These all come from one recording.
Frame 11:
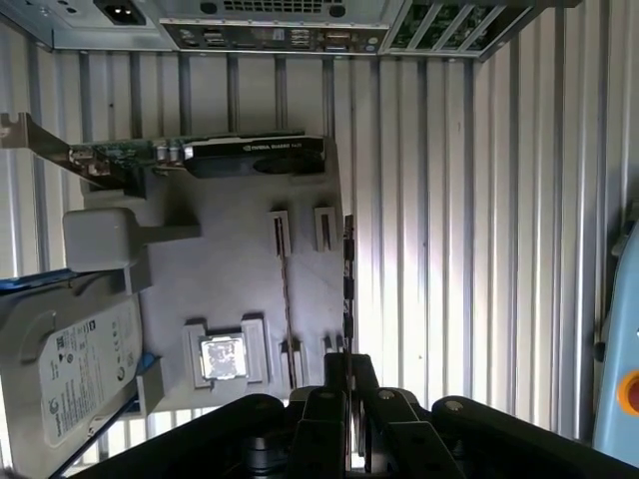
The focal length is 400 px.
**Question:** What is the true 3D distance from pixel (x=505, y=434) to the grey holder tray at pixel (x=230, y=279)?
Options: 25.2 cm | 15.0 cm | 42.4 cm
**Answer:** 25.2 cm

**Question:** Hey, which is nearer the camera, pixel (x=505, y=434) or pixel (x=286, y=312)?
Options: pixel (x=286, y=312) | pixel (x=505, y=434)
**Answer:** pixel (x=505, y=434)

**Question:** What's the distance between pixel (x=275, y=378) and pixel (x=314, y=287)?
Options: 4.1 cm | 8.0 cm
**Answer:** 8.0 cm

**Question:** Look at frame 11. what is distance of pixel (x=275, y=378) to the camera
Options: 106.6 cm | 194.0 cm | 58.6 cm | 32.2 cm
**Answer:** 32.2 cm

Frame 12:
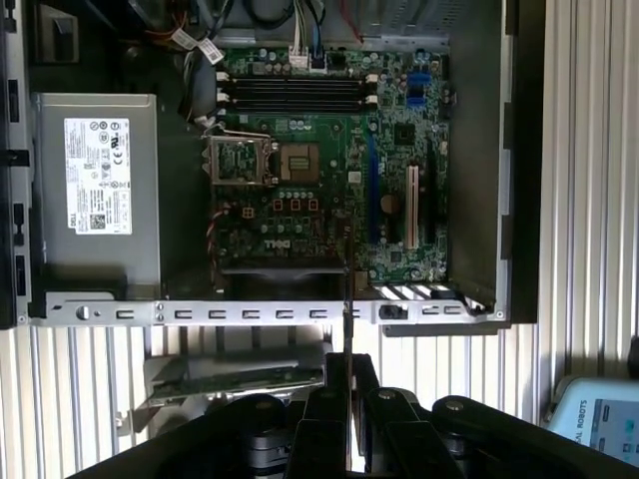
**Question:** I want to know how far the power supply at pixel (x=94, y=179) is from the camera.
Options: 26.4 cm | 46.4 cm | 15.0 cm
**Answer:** 26.4 cm

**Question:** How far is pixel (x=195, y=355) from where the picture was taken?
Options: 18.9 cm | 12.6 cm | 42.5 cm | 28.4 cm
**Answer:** 42.5 cm

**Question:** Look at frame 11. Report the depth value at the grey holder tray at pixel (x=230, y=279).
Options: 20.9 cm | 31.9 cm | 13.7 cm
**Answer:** 31.9 cm

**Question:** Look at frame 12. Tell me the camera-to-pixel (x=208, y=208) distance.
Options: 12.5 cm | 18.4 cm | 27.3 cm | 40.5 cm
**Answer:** 40.5 cm

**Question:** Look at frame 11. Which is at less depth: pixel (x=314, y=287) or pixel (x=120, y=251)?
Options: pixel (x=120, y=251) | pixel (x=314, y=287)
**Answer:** pixel (x=120, y=251)

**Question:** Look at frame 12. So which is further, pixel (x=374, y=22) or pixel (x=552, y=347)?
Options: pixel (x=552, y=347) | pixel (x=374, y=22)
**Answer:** pixel (x=552, y=347)

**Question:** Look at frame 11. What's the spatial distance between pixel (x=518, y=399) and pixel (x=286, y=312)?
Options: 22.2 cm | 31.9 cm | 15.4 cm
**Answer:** 22.2 cm

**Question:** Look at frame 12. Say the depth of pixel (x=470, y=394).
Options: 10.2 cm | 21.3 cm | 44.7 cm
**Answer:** 44.7 cm

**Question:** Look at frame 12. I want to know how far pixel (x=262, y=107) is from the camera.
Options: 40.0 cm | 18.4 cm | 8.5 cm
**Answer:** 40.0 cm

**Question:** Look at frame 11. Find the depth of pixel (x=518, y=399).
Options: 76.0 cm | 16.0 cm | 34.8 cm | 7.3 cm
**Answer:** 34.8 cm

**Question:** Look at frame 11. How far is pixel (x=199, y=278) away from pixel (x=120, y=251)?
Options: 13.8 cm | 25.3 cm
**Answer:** 13.8 cm

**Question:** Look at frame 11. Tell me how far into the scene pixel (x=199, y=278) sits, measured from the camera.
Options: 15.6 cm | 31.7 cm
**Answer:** 31.7 cm

